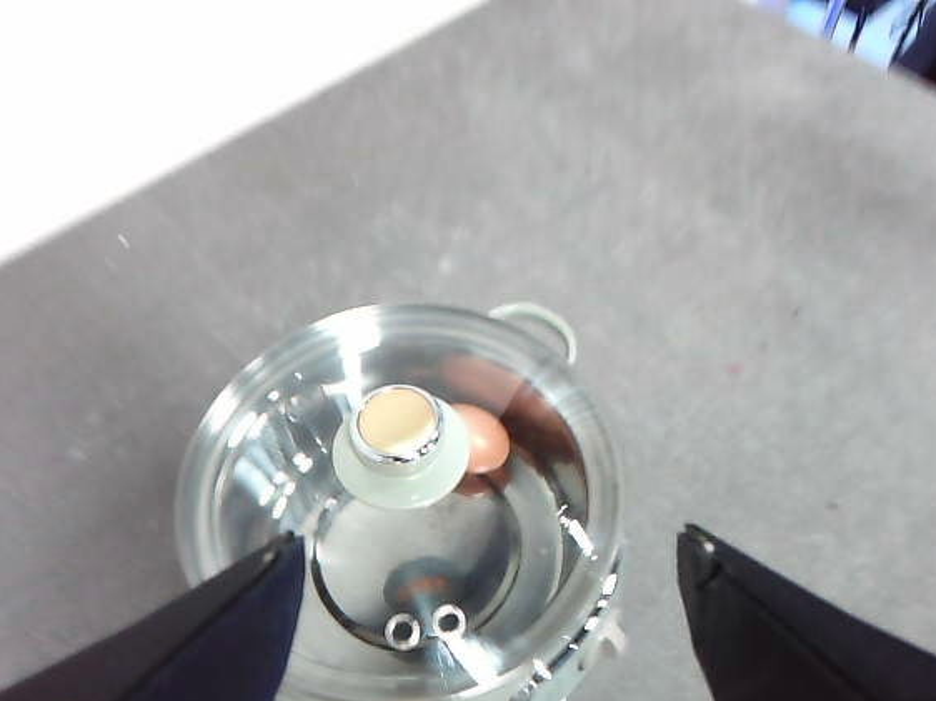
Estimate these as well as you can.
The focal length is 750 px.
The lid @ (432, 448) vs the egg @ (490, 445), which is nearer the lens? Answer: Of the lid @ (432, 448) and the egg @ (490, 445), the camera is closer to the lid.
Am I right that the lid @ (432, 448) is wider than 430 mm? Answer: No.
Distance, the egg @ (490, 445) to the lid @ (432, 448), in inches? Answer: The distance from the egg @ (490, 445) to the lid @ (432, 448) is 5.3 in.
